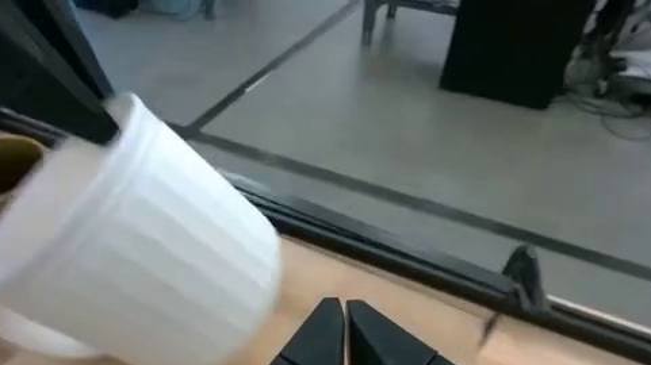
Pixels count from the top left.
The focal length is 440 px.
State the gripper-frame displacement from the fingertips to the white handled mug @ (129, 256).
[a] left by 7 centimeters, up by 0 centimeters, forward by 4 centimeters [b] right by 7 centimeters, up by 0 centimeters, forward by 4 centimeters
a
